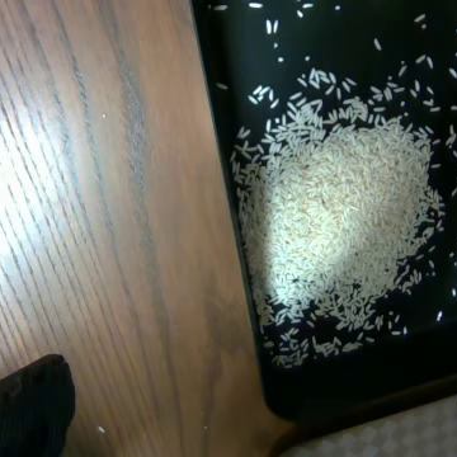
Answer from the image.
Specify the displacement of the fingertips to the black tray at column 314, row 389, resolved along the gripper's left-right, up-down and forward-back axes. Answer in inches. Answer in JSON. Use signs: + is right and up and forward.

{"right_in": 1.3, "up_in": -5.9, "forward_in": 5.3}

